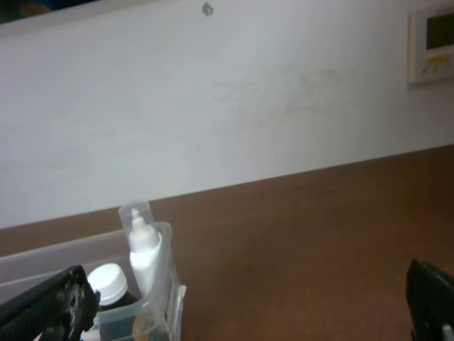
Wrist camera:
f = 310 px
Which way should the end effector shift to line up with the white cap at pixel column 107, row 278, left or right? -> Left
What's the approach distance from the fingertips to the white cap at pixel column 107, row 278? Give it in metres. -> 0.125 m
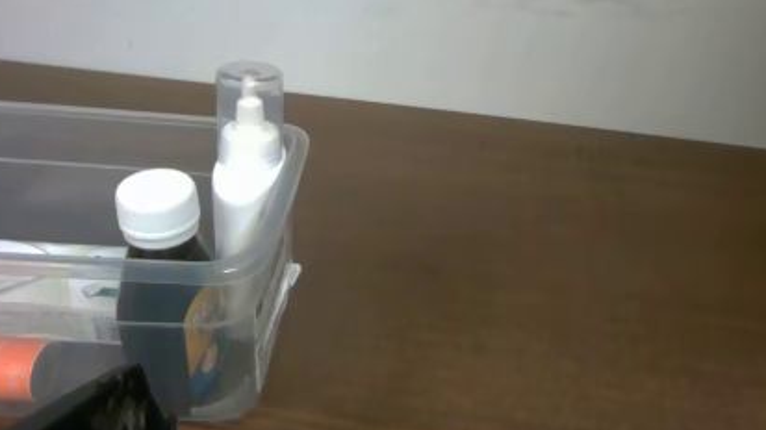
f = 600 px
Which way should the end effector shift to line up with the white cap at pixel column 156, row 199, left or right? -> Left
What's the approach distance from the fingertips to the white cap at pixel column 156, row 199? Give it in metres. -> 0.139 m
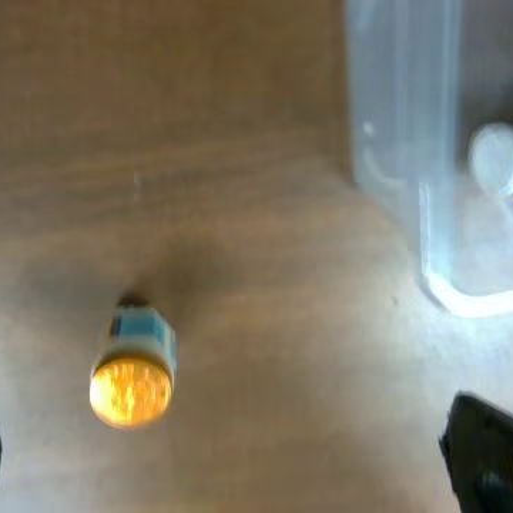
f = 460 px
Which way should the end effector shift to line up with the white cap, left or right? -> Right
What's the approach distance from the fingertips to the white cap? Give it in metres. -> 0.151 m
